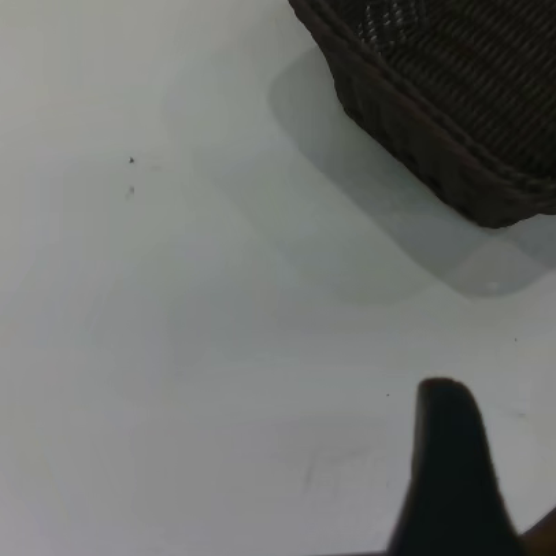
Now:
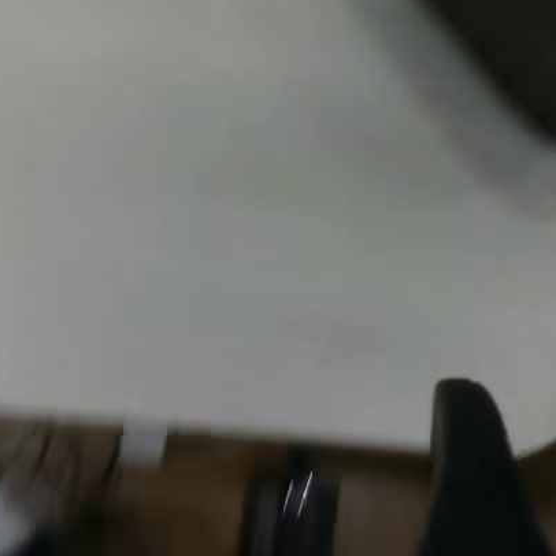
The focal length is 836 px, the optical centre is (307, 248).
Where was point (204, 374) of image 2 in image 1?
[190, 505]
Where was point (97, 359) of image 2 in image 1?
[84, 508]
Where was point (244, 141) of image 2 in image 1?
[200, 276]
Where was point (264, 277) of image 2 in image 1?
[236, 399]
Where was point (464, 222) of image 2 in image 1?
[418, 315]
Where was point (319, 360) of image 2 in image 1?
[301, 472]
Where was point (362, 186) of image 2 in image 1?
[316, 299]
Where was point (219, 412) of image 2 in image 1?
[210, 541]
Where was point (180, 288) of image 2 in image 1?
[156, 424]
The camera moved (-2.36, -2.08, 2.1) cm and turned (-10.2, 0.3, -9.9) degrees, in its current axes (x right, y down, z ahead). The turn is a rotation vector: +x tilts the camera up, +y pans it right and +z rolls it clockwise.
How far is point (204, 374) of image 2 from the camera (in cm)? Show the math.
Match in image 1: (190, 505)
Lens distortion: small
With the camera's turn undone = (190, 505) rotated by (10.2, -0.3, 9.9) degrees = (161, 327)
Disparity in y = 327 - 374 = -47 px
Pixels from centre = 327 - 248 = 79 px
Depth = (focal length * move down - pixels from centre * move ahead) / disparity = (836 * (-2.08) - 79 * 2.1) / (-47) = (-1738.88 - 165.9) / (-47) = -1904.78 / (-47) = 40.5 cm
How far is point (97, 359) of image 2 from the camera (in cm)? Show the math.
Match in image 1: (84, 508)
Lens distortion: small
With the camera's turn undone = (84, 508) rotated by (10.2, -0.3, 9.9) degrees = (59, 312)
Disparity in y = 312 - 359 = -47 px
Pixels from centre = 312 - 248 = 64 px
Depth = (focal length * move down - pixels from centre * move ahead) / disparity = (836 * (-2.08) - 64 * 2.1) / (-47) = (-1738.88 - 134.4) / (-47) = -1873.28 / (-47) = 39.9 cm
